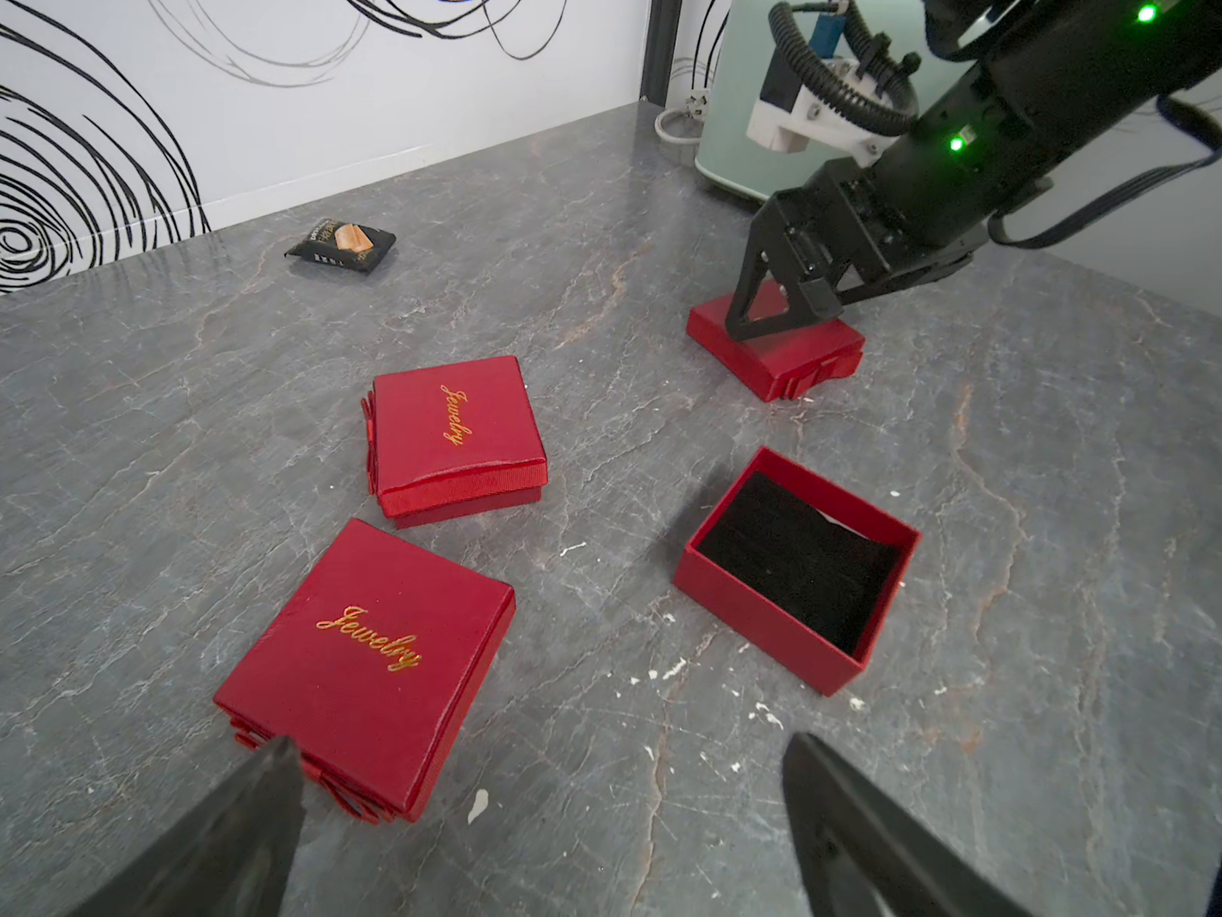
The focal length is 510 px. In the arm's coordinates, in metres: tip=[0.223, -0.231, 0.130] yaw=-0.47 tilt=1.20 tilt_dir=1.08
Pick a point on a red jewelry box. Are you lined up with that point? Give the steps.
Red jewelry box: at (359, 676)
Spot straight below the gripper: (527, 853)
Gap right in the picture ≈ -0.065 m
Gap up in the picture ≈ 0.048 m
Picture right, in the arm's axes = (cos(yaw), sin(yaw)) = (cos(-0.47), sin(-0.47)) = (0.892, -0.453)
Picture up, in the arm's axes = (-sin(yaw), cos(yaw)) = (0.453, 0.892)
Move = gap right × picture right + gap up × picture up = -0.065 × (0.892, -0.453) + 0.048 × (0.453, 0.892) = (-0.036, 0.072) m
Goal = tip + move = (0.223, -0.231) + (-0.036, 0.072) = (0.187, -0.159) m
Length of the move = √((-0.036)² + 0.072²) = 0.080 m
Lined up (within 0.02 m)? 0.080 ≥ 0.02, so no
